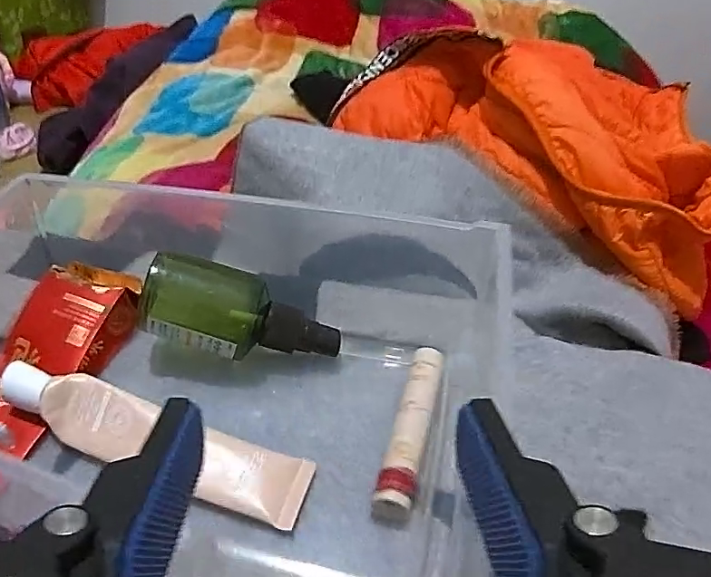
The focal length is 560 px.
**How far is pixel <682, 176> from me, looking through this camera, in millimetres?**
468

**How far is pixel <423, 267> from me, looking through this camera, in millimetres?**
249

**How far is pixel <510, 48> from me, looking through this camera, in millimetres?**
448

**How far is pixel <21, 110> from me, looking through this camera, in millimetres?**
1030

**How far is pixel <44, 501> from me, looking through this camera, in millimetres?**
131

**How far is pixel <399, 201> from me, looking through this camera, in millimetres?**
385

